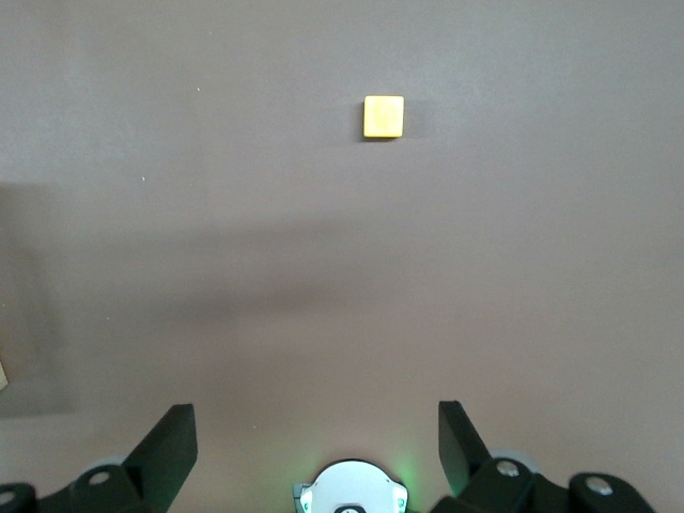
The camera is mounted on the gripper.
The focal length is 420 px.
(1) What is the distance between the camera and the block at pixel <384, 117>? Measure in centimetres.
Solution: 53.2cm
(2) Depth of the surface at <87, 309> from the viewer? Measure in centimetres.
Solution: 66.1cm
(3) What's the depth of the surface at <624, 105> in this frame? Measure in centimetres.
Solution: 55.7cm
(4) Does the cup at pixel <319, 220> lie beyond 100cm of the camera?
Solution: No cup in this image
